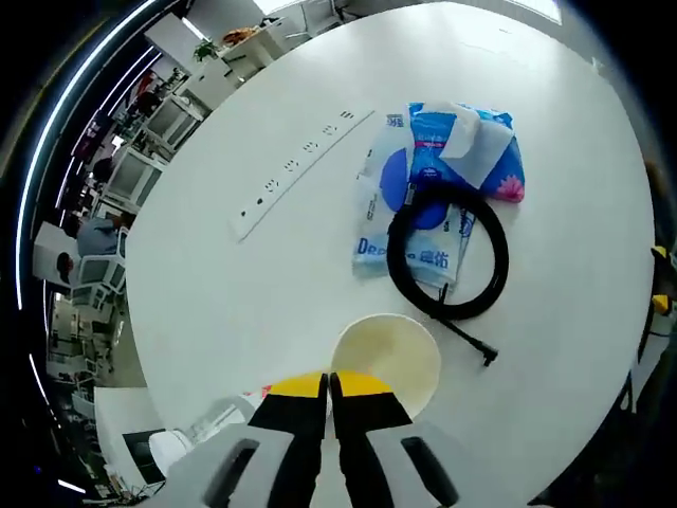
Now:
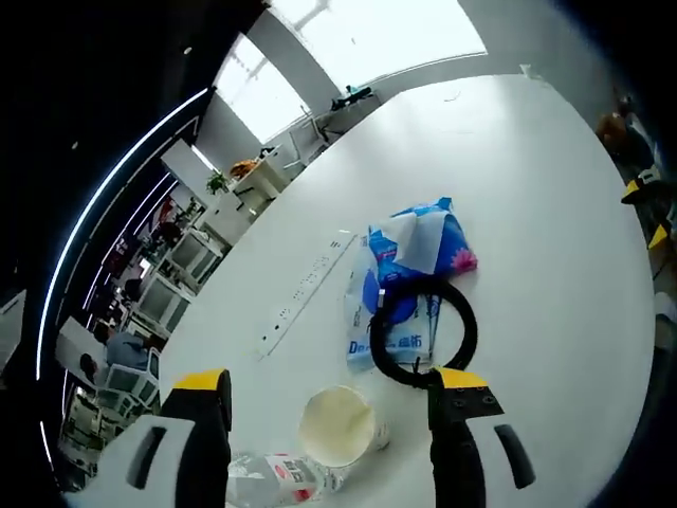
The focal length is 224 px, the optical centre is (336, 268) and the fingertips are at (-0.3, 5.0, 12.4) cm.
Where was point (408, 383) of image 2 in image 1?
[426, 312]
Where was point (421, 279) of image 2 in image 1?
[460, 188]
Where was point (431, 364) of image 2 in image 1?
[454, 294]
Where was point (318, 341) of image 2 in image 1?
[314, 227]
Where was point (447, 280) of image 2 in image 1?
[487, 202]
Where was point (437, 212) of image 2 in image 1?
[502, 125]
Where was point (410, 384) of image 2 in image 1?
[428, 314]
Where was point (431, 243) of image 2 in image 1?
[488, 156]
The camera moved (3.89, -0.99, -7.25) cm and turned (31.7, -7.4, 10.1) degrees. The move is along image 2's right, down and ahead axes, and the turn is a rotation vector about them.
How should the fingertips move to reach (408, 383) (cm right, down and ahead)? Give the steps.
In image 1: (426, 312)
Lens distortion: large, but it mostly cancels out here
Corrected for the turn = (426, 312) rotated by (-31.7, 7.4, -10.1) degrees = (522, 456)
Disparity in x = 522 - 408 = 114 px
Pixels from centre = 522 - 336 = 186 px
Depth = (focal length * move right - pixels from centre * move ahead) / disparity = (224 * 3.89 - 186 * (-7.25)) / 114 = (871.36 - (-1348.5)) / 114 = 2219.86 / 114 = 19.5 cm
Right of the camera ~ 7.3 cm
Down from the camera ~ 11.5 cm
From the fingertips = (right, down, depth) - fingertips = (7.3, 11.5, 19.5) - (-0.3, 5.0, 12.4) = (7.6, 6.5, 7.1) cm
Between the fingers? no
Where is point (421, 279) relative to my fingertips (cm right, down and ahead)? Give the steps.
In image 1: (460, 188)
Lens distortion: too large to triangulate
Estimated depth ~ 27.0 cm
Right of the camera ~ 10.8 cm
Down from the camera ~ 1.5 cm
From the fingertips = (right, down, depth) - fingertips = (10.8, 1.5, 27.0) - (-0.3, 5.0, 12.4) = (11.1, -3.5, 14.6) cm
Between the fingers? no
